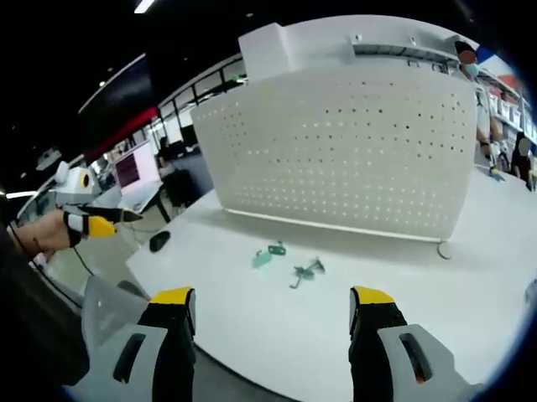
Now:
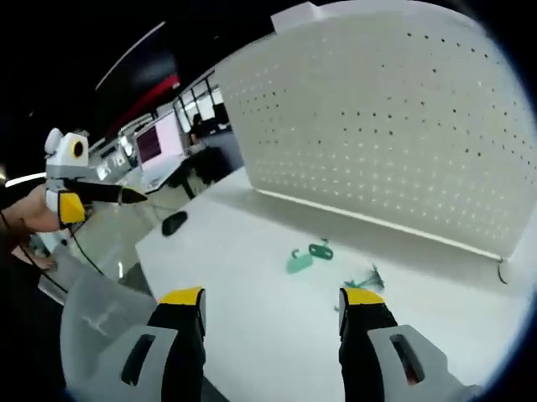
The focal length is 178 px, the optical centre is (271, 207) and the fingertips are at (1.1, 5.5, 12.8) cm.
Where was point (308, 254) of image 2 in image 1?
[267, 252]
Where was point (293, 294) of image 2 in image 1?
[258, 282]
